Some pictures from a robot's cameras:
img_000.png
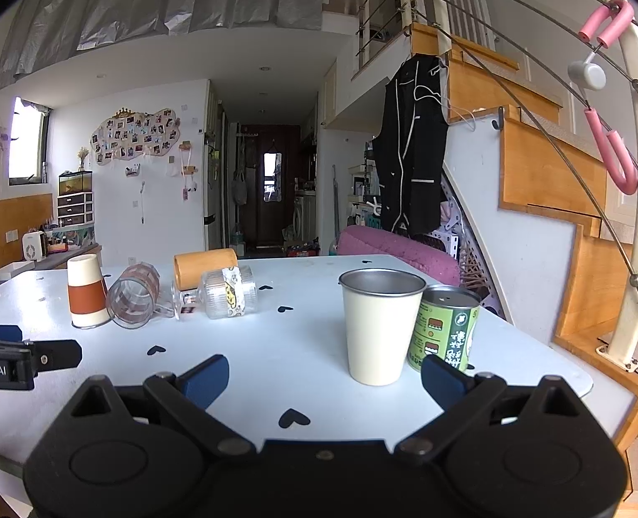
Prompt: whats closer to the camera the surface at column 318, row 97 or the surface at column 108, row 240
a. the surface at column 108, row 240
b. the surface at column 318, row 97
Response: a. the surface at column 108, row 240

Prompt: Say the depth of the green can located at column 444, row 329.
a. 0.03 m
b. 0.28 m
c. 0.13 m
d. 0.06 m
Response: b. 0.28 m

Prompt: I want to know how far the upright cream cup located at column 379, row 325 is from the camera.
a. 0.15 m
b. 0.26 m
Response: b. 0.26 m

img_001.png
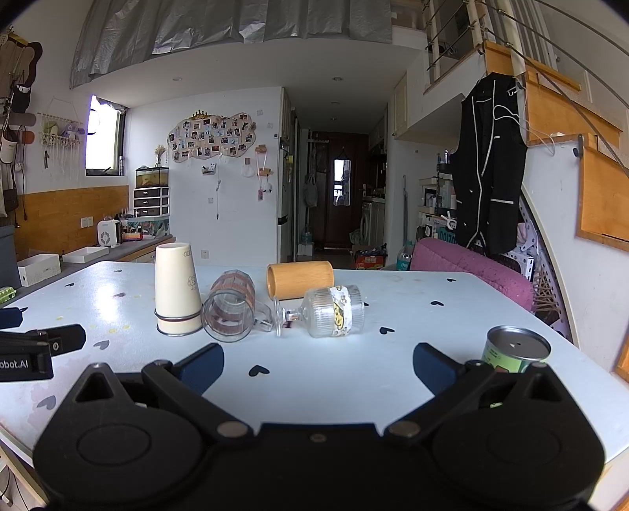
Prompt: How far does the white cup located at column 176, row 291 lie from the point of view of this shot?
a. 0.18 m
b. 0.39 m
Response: b. 0.39 m

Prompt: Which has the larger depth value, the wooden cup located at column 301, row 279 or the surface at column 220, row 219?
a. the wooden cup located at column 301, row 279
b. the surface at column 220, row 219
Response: b. the surface at column 220, row 219

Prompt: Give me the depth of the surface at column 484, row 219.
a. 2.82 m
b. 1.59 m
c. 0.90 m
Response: c. 0.90 m

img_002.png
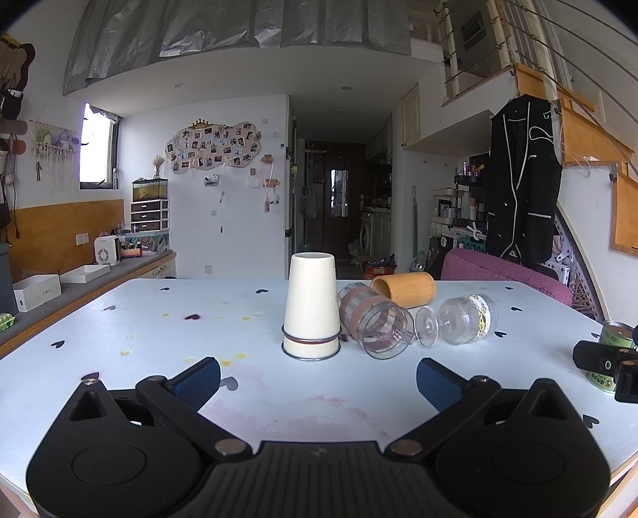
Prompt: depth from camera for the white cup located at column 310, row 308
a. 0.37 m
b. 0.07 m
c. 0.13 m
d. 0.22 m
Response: a. 0.37 m

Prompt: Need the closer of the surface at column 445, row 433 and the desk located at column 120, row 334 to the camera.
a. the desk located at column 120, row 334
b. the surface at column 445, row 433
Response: b. the surface at column 445, row 433

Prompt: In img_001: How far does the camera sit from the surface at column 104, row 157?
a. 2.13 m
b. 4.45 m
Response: a. 2.13 m

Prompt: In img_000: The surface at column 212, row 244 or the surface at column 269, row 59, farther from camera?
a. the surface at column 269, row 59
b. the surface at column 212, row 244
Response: b. the surface at column 212, row 244

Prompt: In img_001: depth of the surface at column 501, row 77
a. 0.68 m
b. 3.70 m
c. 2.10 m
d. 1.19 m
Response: a. 0.68 m

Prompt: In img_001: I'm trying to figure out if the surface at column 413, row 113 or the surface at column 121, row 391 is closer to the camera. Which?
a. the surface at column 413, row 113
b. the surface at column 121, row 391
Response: b. the surface at column 121, row 391

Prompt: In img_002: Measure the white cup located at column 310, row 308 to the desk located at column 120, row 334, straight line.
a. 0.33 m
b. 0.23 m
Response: a. 0.33 m

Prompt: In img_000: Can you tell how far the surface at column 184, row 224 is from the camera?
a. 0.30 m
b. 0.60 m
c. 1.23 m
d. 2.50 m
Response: d. 2.50 m

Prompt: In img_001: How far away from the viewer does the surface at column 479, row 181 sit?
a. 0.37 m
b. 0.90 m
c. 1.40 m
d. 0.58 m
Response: b. 0.90 m

